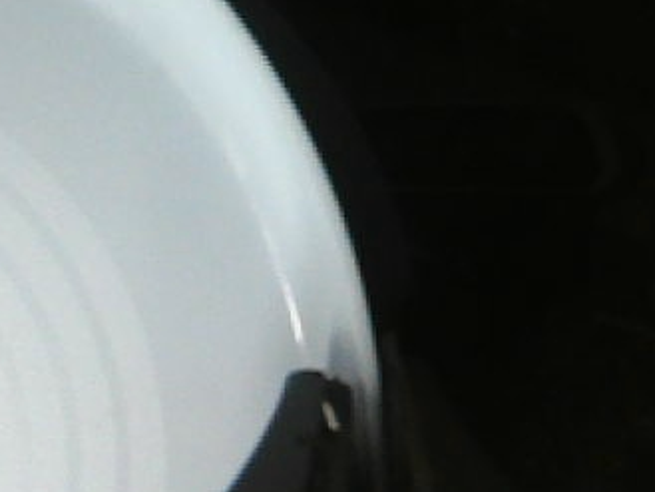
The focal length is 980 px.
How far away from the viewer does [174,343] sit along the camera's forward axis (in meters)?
0.132

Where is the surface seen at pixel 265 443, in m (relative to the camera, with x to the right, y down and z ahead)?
(-0.006, 0.019, 0.096)

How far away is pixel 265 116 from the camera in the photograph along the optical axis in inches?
4.76

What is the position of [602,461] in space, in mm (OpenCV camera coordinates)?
(36, 28, 130)

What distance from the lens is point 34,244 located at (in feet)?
0.452

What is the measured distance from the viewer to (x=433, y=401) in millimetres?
103

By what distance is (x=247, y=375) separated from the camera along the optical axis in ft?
0.420

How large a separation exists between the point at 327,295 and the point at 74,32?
0.050 m

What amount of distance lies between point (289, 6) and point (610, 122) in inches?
1.79

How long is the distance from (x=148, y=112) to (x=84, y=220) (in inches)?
0.70

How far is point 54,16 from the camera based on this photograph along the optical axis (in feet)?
0.432

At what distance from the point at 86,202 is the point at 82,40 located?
0.072ft

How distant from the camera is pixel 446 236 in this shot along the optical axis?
0.429 feet

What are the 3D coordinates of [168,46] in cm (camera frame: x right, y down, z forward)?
(-2.1, -2.6, 12.7)

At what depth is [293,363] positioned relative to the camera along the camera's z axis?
126 mm

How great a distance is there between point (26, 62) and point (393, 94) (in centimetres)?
5.0

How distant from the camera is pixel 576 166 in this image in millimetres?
128

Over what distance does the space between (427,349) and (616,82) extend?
43 millimetres
